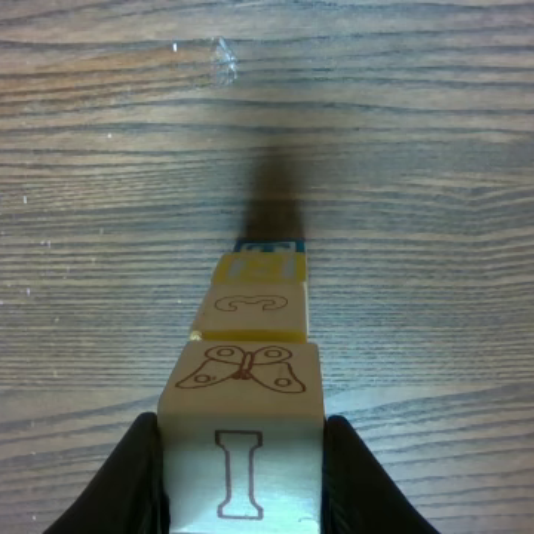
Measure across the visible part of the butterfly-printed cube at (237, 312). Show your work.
Physical size ≈ 2.8 cm
Edges: (199, 312), (306, 312)
Size in pixels = 306 − 199 = 107 px
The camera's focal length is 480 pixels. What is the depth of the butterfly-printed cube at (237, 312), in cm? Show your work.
Depth = focal length × physical size / size in pixels = 480 × 2.8 / 107 = 12.6 cm
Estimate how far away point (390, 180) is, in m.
0.193
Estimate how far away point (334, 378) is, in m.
0.223
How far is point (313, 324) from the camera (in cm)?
21.5
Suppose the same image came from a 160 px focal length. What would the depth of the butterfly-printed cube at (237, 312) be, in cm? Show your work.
Depth = focal length × physical size / size in pixels = 160 × 2.8 / 107 = 4.2 cm
